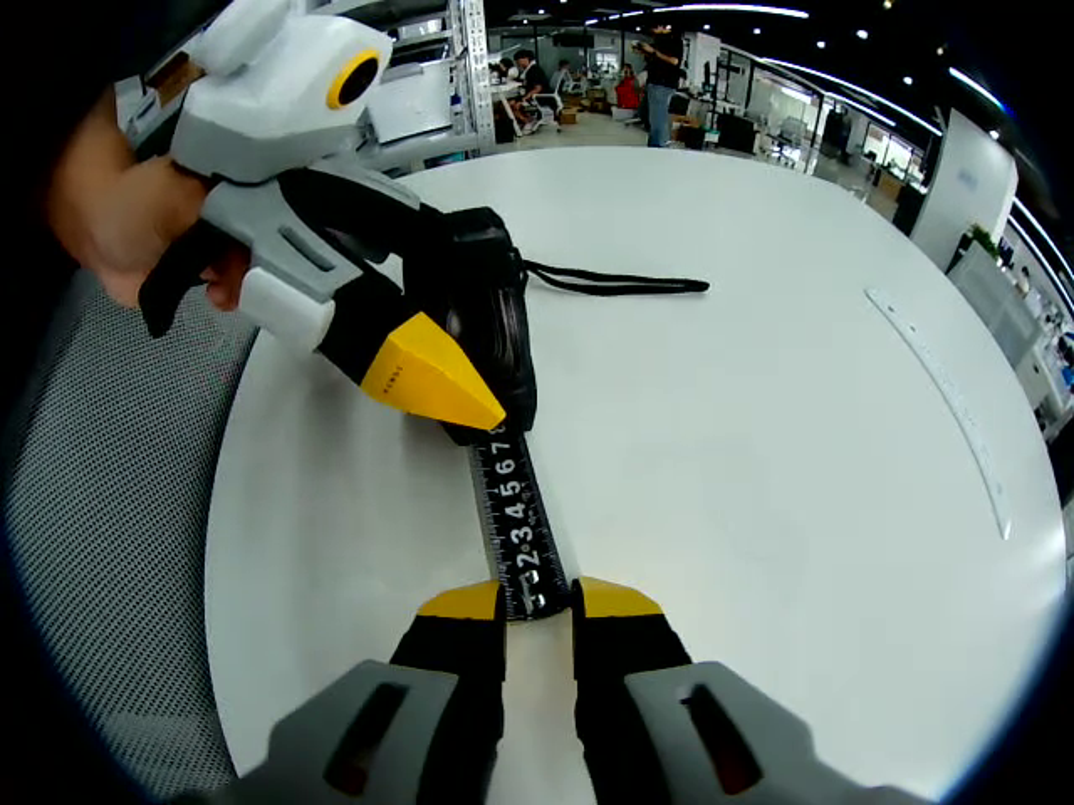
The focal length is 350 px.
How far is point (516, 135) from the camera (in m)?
2.860
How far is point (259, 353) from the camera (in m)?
0.214
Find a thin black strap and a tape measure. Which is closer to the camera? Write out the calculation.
Thin black strap: pixel (631, 285), depth ≈ 21.5 cm
Tape measure: pixel (521, 544), depth ≈ 11.9 cm
Compare the depths: 11.9 < 21.5
Answer: tape measure
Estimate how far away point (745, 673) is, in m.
0.096
